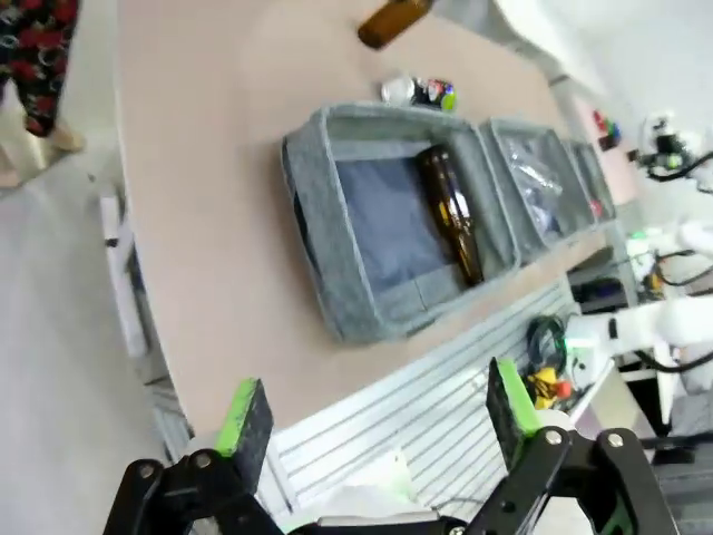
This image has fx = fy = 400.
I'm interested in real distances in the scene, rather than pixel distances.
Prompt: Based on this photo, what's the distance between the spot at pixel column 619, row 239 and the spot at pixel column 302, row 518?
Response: Roughly 2.054 metres in a straight line.

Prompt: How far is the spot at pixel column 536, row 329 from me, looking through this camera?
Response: Maybe 0.919 metres.

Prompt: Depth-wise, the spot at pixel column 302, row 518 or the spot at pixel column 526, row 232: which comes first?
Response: The spot at pixel column 302, row 518 sits closer.

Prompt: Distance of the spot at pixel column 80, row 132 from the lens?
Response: That's 0.976 metres.

